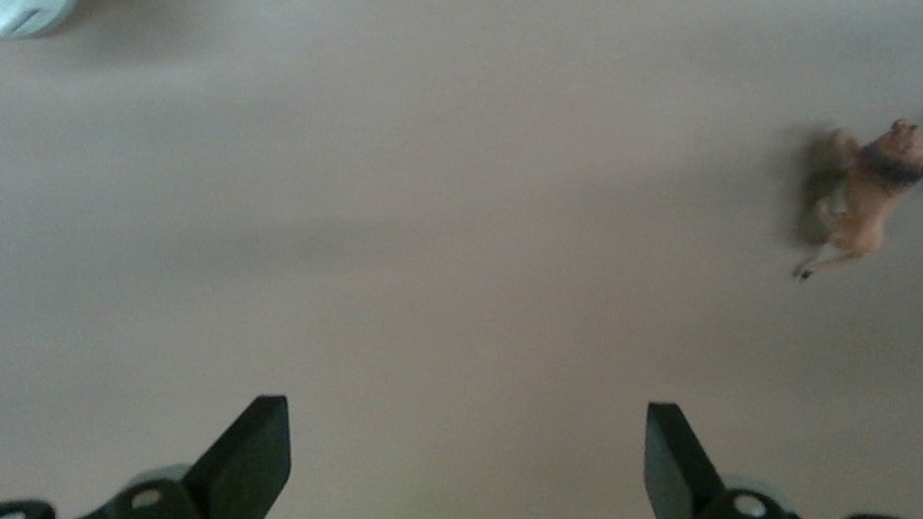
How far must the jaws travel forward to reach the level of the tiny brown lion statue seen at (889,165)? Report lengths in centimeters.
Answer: 21.7
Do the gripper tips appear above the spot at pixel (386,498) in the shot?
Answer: yes
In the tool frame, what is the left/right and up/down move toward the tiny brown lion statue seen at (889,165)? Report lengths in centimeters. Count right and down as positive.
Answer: [24.8, -7.0]
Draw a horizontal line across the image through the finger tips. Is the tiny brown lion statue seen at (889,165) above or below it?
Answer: above
